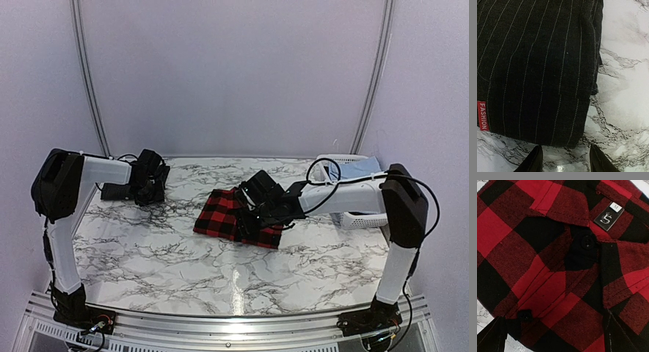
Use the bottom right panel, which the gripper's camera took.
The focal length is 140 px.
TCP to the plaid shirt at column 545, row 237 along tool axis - 0.056m
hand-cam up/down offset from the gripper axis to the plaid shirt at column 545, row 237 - Up by 0.045m
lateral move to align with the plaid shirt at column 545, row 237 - Left by 0.005m
